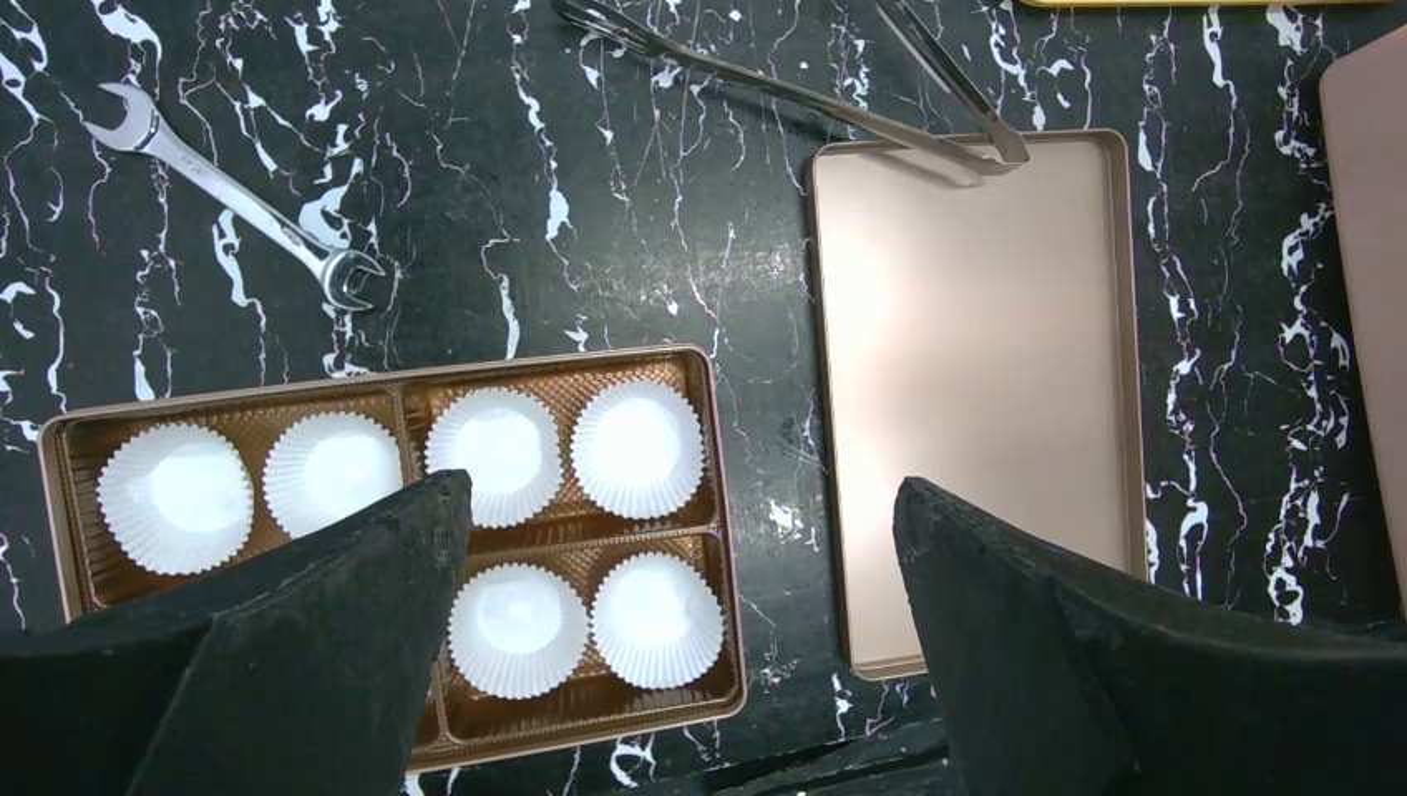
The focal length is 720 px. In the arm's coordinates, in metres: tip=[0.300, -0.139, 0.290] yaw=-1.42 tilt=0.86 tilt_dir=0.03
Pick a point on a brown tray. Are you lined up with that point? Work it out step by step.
Brown tray: at (573, 539)
Where the gripper would land if lowered vertically: (623, 424)
Offset right in the picture ≈ -0.027 m
Offset up in the picture ≈ -0.062 m
Picture right, in the arm's axes = (cos(yaw), sin(yaw)) = (cos(-1.42), sin(-1.42)) = (0.150, -0.989)
Picture up, in the arm's axes = (-sin(yaw), cos(yaw)) = (0.989, 0.150)
Move = offset right × picture right + offset up × picture up = -0.027 × (0.150, -0.989) + (-0.062) × (0.989, 0.150) = (-0.065, 0.017) m
Goal = tip + move = (0.300, -0.139) + (-0.065, 0.017) = (0.235, -0.122) m
Distance to move = √((-0.065)² + 0.017²) = 0.067 m
Lined up (within 0.02 m)? 0.067 ≥ 0.02, so no
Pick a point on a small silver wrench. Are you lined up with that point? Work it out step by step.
Small silver wrench: at (143, 133)
Where the gripper would land if lowered vertically: (623, 424)
Offset right in the picture ≈ -0.251 m
Offset up in the picture ≈ 0.153 m
Picture right, in the arm's axes = (cos(yaw), sin(yaw)) = (cos(-1.42), sin(-1.42)) = (0.150, -0.989)
Picture up, in the arm's axes = (-sin(yaw), cos(yaw)) = (0.989, 0.150)
Move = offset right × picture right + offset up × picture up = -0.251 × (0.150, -0.989) + 0.153 × (0.989, 0.150) = (0.114, 0.271) m
Goal = tip + move = (0.300, -0.139) + (0.114, 0.271) = (0.414, 0.132) m
Distance to move = √(0.114² + 0.271²) = 0.294 m
Lined up (within 0.02 m)? 0.294 ≥ 0.02, so no
